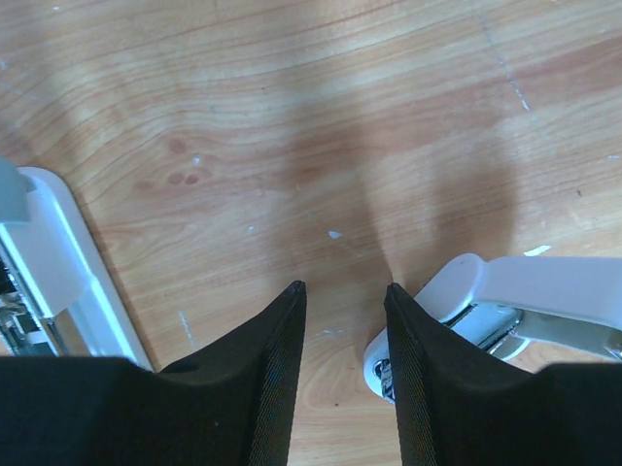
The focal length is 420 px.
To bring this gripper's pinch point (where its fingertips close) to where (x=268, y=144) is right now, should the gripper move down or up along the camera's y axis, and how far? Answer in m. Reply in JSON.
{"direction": "up", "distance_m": 0.048}

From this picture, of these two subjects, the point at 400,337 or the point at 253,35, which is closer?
the point at 400,337

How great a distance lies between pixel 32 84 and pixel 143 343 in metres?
0.097

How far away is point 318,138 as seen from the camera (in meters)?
0.133

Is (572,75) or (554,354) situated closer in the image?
(572,75)

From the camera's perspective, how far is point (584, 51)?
115 mm

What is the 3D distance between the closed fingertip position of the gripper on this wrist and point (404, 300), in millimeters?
33

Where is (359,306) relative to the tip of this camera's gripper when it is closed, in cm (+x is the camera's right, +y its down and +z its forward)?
(0.6, 0.7, 0.5)

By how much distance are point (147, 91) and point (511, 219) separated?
0.124 metres

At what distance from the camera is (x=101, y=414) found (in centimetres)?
3.3

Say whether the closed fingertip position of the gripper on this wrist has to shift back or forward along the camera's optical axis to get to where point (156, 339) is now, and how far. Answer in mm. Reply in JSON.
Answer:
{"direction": "forward", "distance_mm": 20}

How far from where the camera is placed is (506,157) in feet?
0.421

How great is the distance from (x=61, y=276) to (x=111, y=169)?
38 millimetres

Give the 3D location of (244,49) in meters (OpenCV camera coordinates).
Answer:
(-0.019, -0.054, 0.126)

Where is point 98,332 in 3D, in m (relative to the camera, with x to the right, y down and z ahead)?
(-0.074, 0.035, 0.153)

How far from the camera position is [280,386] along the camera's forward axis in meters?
0.089

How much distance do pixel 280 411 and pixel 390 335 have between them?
4.5 centimetres

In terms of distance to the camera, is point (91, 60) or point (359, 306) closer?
point (91, 60)

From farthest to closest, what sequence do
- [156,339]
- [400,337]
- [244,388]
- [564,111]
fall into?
1. [156,339]
2. [564,111]
3. [400,337]
4. [244,388]

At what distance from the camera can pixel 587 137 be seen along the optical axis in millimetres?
123

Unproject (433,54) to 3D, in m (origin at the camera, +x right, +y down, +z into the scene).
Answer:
(0.036, -0.052, 0.120)

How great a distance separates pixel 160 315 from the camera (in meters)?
0.164

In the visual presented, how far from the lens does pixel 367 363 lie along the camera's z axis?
0.507 feet

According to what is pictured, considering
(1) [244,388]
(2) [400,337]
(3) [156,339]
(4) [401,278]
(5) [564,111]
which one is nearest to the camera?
(1) [244,388]

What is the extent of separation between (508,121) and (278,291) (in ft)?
0.316

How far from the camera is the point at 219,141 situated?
137 mm
